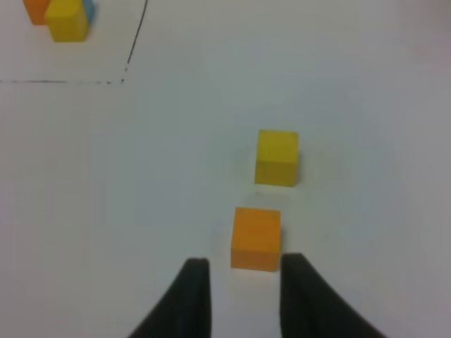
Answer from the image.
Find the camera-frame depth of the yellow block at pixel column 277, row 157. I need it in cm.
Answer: That's 41.3 centimeters.
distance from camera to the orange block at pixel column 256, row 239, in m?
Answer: About 0.362 meters.
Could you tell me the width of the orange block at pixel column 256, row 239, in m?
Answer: Approximately 0.040 meters.
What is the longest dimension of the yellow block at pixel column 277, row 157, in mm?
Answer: Roughly 56 millimeters at its longest.
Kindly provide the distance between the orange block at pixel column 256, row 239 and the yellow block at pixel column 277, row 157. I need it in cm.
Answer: It comes to 9.0 centimeters.
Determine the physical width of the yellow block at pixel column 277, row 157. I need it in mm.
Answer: That'd be about 40 millimeters.
